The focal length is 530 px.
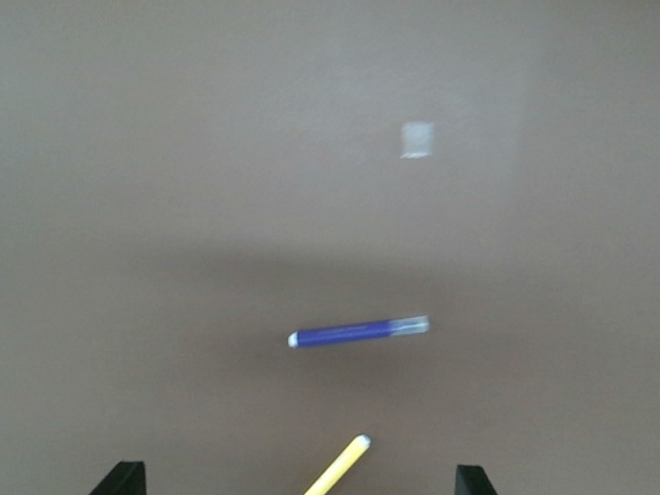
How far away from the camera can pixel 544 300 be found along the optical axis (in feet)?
1.612

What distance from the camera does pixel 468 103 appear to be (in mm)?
472

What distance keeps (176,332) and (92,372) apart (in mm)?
100

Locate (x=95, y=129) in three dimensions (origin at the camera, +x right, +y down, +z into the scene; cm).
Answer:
(-21.7, -10.9, 49.2)

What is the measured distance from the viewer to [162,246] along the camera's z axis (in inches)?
19.82

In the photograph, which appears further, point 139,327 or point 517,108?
point 139,327

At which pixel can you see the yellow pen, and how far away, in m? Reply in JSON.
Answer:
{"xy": [323, 480], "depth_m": 0.519}

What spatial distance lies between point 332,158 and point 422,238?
11.1cm

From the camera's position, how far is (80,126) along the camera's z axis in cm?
49.3

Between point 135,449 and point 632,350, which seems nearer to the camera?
point 632,350

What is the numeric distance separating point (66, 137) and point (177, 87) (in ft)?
0.380

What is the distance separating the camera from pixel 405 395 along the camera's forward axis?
0.511m

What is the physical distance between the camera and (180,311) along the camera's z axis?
1.677 ft

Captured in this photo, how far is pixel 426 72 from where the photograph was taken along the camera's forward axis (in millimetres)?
471

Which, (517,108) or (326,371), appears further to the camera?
(326,371)

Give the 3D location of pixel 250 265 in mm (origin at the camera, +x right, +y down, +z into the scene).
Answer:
(-75, 18, 501)

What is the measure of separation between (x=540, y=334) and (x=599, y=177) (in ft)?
0.506

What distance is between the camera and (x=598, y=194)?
0.476 meters
